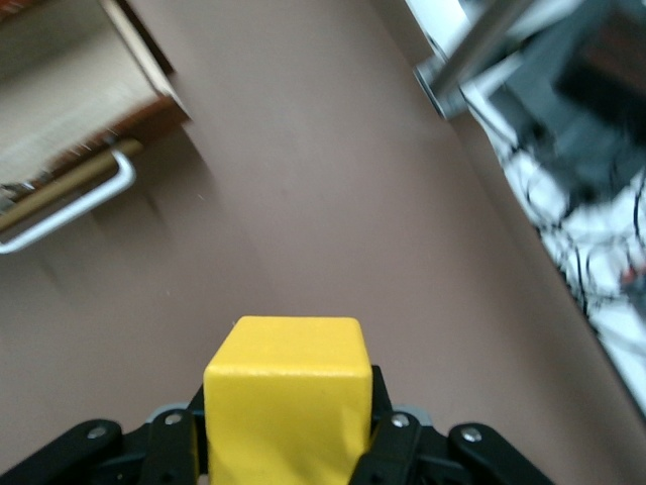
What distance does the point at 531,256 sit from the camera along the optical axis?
0.59 m

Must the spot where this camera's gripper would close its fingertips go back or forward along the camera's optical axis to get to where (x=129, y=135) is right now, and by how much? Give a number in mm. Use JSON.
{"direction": "forward", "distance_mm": 250}

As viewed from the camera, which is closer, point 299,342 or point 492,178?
point 299,342

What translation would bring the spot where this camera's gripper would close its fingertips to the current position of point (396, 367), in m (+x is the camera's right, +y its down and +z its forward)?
(0.115, 0.121, 0.409)

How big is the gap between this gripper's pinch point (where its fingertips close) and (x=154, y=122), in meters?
0.36

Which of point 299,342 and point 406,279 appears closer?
point 299,342

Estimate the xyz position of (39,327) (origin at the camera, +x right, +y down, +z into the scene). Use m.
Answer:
(-0.404, 0.118, 0.547)

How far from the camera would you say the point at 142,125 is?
410 mm

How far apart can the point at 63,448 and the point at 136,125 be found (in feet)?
1.21

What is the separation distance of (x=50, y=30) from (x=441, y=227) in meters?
0.55

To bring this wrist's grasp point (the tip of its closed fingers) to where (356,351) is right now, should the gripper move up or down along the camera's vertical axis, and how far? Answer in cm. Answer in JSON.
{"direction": "up", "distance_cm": 2.4}

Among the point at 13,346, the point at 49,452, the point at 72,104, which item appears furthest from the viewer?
the point at 13,346

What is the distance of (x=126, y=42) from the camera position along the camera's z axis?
1.388 feet

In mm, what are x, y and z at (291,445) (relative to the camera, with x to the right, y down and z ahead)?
(-10, 61, 118)

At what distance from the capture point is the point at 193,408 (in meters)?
0.12

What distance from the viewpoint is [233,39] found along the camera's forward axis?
577 millimetres

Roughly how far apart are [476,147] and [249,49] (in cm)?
37.2

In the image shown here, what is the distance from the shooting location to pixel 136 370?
0.55m

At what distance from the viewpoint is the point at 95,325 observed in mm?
551

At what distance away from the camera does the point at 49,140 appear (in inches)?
17.02

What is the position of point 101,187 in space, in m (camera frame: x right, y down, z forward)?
(-0.238, -0.060, 0.412)

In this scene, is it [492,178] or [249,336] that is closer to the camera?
[249,336]

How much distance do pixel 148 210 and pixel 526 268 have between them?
0.57 metres

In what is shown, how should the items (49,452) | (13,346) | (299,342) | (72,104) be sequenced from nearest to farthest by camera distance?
1. (49,452)
2. (299,342)
3. (72,104)
4. (13,346)

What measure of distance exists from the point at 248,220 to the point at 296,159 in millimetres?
114

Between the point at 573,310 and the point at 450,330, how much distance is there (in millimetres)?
196

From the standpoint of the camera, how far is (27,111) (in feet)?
1.42
